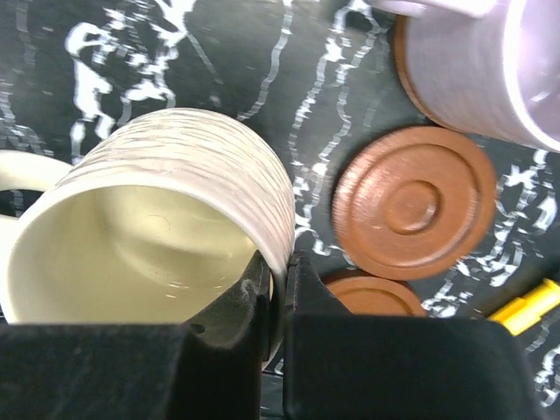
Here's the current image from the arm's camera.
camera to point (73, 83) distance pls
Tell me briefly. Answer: In this image, the depth of point (73, 83) is roughly 8.6 inches.
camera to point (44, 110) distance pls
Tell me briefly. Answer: In this image, the depth of point (44, 110) is roughly 8.8 inches.
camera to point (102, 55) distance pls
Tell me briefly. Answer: In this image, the depth of point (102, 55) is roughly 8.4 inches.
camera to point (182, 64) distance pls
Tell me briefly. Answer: In this image, the depth of point (182, 64) is roughly 8.5 inches.
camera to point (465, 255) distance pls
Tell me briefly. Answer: In this image, the depth of point (465, 255) is roughly 10.7 inches.
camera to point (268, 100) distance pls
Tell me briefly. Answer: In this image, the depth of point (268, 100) is roughly 8.9 inches.
